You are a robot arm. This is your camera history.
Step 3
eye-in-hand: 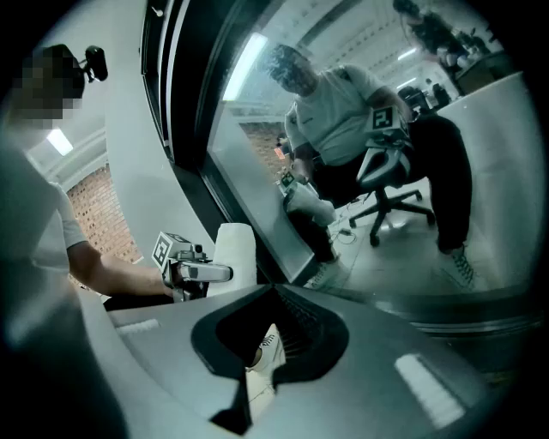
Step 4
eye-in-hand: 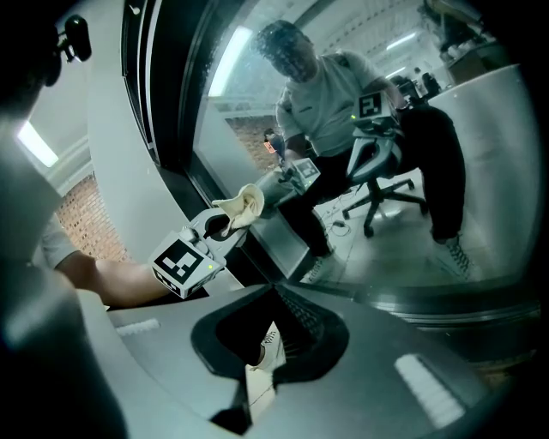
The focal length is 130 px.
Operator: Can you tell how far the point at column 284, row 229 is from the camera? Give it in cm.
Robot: In this image, the depth of the point at column 284, row 229 is roughly 75.4 centimeters.
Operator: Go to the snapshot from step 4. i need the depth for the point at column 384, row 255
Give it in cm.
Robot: The point at column 384, row 255 has a depth from the camera of 52.1 centimeters.
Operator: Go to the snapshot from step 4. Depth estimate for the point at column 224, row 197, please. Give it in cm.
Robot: In camera coordinates, the point at column 224, row 197 has a depth of 58.0 centimeters.
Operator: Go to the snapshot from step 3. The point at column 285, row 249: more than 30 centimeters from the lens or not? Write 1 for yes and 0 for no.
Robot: 1
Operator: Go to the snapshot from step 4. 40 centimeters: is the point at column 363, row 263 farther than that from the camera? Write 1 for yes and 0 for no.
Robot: 1
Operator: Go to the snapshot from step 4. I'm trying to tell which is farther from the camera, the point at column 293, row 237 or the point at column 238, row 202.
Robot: Depth comparison of the point at column 293, row 237 and the point at column 238, row 202: the farther is the point at column 293, row 237.
